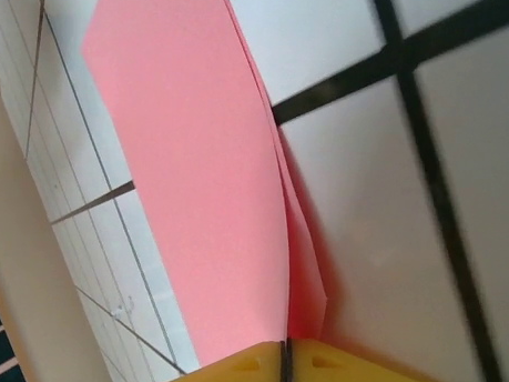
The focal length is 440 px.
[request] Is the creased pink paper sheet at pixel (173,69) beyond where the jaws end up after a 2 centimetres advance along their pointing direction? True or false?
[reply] True
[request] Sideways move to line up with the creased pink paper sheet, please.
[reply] Looks like 2.9 centimetres left.
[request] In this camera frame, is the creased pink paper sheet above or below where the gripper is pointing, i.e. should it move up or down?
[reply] Up, in the image.
